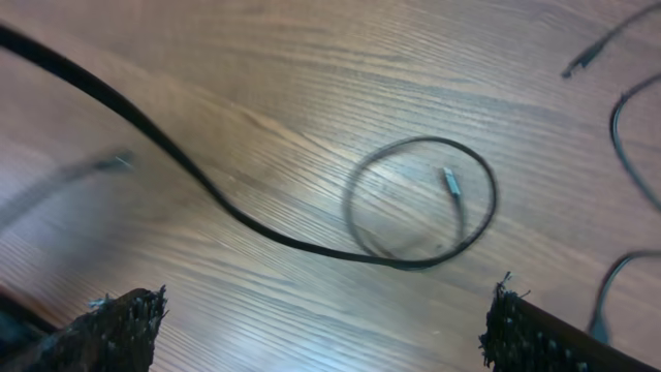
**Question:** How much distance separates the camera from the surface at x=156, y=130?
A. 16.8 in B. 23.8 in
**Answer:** A

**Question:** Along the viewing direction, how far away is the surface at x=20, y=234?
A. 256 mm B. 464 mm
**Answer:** B

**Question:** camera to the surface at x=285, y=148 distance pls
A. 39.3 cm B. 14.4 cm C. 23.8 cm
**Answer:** A

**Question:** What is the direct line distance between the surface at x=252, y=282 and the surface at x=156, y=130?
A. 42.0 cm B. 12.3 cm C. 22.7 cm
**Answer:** C

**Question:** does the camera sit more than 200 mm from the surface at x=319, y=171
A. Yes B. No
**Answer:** A

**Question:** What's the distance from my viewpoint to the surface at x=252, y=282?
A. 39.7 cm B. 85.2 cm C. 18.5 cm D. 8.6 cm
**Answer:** A

